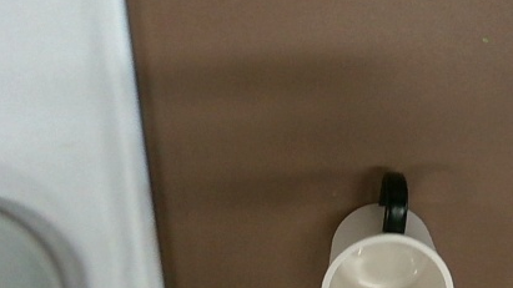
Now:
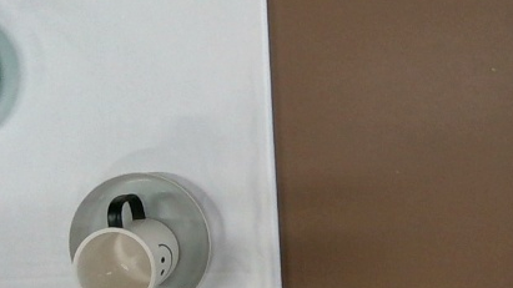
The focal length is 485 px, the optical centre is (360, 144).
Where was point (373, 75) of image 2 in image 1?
[296, 48]
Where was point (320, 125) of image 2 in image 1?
[216, 124]
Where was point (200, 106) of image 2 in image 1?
[31, 94]
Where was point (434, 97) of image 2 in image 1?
[391, 84]
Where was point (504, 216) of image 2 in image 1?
[487, 254]
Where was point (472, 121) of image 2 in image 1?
[446, 120]
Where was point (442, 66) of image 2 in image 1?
[403, 35]
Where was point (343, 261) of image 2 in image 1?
out of view
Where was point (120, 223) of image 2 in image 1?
out of view
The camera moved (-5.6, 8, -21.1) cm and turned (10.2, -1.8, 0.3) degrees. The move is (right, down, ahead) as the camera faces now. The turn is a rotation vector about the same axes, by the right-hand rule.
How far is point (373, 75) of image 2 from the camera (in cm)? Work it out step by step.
Same point in image 1: (296, 48)
Lens distortion: small
Corrected for the turn = (296, 48) rotated by (-10.2, 1.8, -0.3) degrees = (312, 136)
Disparity in x = 312 - 373 = -61 px
Pixels from centre = 312 - 360 = -48 px
Depth = (focal length · move right - pixels from centre · move ahead) / disparity = (485 · (-5.6) - (-48) · (-21.1)) / (-61) = (-2716 - 1012.8) / (-61) = -3728.8 / (-61) = 61.1 cm
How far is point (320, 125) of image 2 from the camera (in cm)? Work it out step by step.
Same point in image 1: (216, 124)
Lens distortion: small
Corrected for the turn = (216, 124) rotated by (-10.2, 1.8, -0.3) degrees = (231, 211)
Disparity in x = 231 - 320 = -89 px
Pixels from centre = 231 - 360 = -129 px
Depth = (focal length · move right - pixels from centre · move ahead) / disparity = (485 · (-5.6) - (-129) · (-21.1)) / (-89) = (-2716 - 2721.9) / (-89) = -5437.9 / (-89) = 61.1 cm
